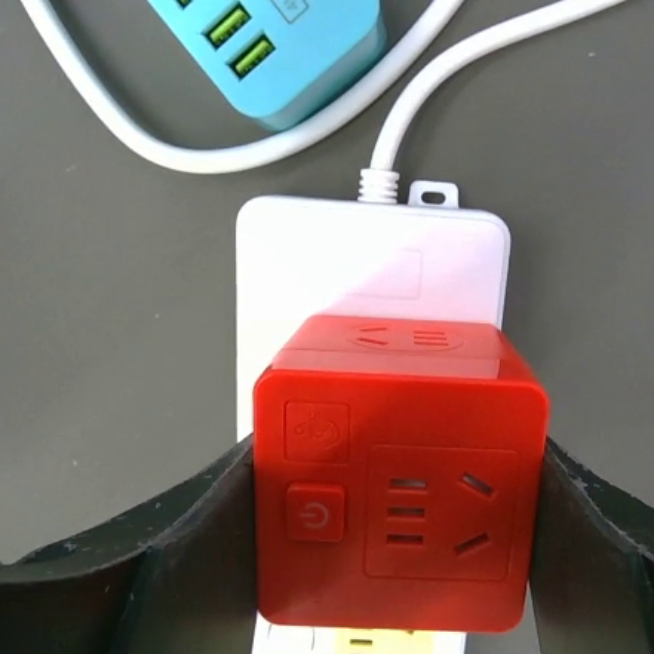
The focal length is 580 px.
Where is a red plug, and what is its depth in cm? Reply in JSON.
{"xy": [402, 429], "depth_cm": 11.6}
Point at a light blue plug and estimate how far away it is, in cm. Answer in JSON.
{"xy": [281, 58], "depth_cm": 15.1}
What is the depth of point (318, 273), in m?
0.166
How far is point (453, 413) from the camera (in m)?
0.116
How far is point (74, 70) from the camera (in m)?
0.168
